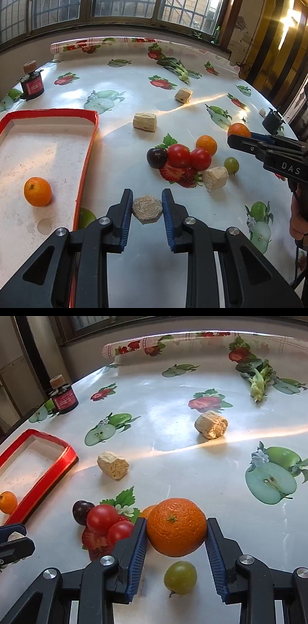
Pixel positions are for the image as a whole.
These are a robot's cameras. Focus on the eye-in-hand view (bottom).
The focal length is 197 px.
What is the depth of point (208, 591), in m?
0.139
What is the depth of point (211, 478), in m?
0.215
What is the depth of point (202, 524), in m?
0.110
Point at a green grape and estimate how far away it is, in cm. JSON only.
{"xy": [180, 577], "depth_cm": 13.2}
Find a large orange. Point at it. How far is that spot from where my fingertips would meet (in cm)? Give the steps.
Where the fingertips would meet: pixel (176, 526), depth ≈ 12.9 cm
Large orange: pixel (176, 526), depth ≈ 10.5 cm
Ahead = object depth - fingertip depth = 10.5 - 12.9 = -2.4 cm
Right of the fingertips ≈ 0.0 cm
Down from the fingertips ≈ -0.7 cm
Total distance = √(ahead² + right² + down²) = √((-2.4)² + 0.0² + (-0.7)²) = 2.5 cm
